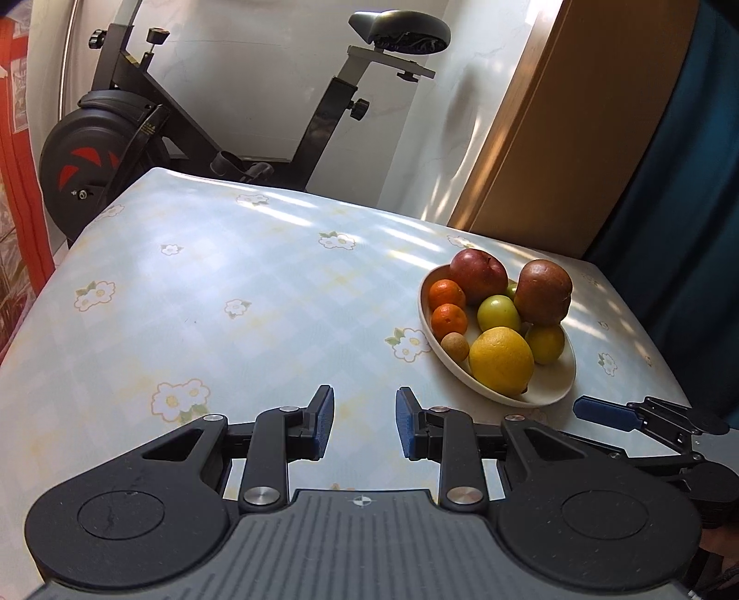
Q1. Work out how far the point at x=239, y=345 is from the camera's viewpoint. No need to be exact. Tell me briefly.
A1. It's roughly 11 inches from the lens.

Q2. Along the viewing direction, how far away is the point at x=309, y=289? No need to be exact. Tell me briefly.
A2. 13 inches from the camera.

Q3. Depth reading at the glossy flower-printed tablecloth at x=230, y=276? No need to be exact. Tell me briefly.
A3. It's roughly 13 inches from the lens.

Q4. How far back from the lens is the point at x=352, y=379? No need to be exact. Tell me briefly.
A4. 11 inches from the camera.

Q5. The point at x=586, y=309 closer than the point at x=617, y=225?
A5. Yes

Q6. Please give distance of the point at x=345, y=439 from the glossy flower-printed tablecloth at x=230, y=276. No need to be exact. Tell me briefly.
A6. Just about 8 inches.

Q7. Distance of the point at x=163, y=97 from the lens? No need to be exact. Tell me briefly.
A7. About 23 inches from the camera.

